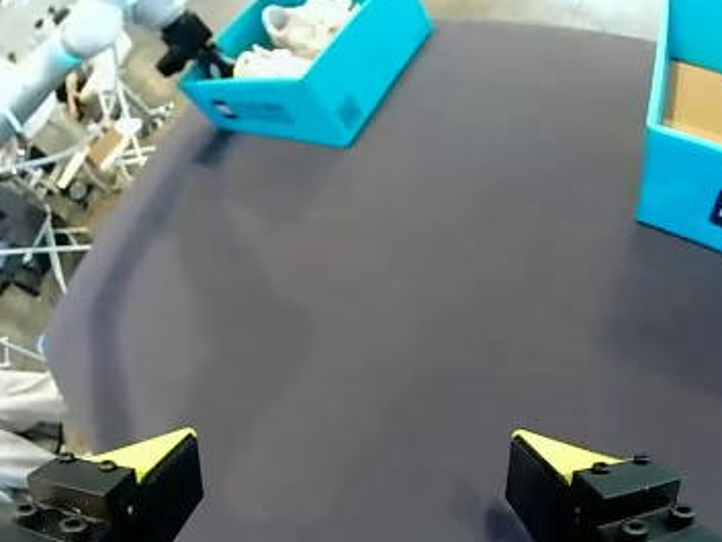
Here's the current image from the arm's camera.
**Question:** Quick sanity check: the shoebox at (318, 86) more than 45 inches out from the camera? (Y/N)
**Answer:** N.

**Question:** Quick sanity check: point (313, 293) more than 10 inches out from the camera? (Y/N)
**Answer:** Y.

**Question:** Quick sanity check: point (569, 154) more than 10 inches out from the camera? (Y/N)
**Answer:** Y.

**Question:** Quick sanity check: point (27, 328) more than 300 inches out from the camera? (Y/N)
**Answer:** N.

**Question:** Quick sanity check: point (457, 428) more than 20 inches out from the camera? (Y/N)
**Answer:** N.

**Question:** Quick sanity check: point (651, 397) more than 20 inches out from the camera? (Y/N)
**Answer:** N.

